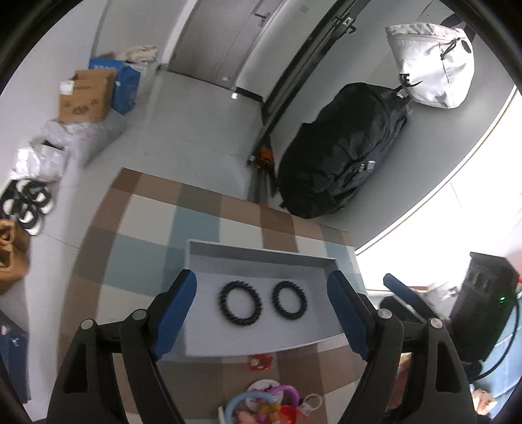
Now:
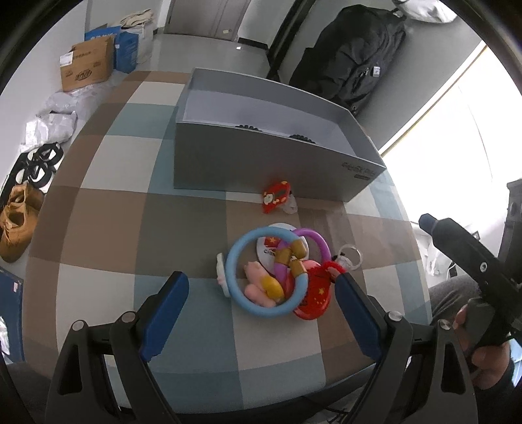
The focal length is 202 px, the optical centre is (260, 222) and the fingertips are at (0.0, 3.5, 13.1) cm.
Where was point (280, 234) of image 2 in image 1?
[262, 396]
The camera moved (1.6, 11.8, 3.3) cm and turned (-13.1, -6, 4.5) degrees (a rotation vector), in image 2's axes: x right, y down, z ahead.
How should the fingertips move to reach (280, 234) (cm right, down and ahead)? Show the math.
Match in image 1: (262, 396)
Lens distortion: too large to triangulate
Depth by eye ≈ 13.3 cm
Right of the camera = (x − centre x) × depth ÷ focal length = (280 − 260) × 13.3 ÷ 202 = 1.3 cm
Down from the camera = (y − centre y) × depth ÷ focal length = (234 − 222) × 13.3 ÷ 202 = 0.8 cm
Offset = (right, down, depth) − fingertips = (1.3, 0.8, 13.3) − (0.0, 3.5, 13.1) = (1.3, -2.7, 0.2) cm
Between the fingers? no
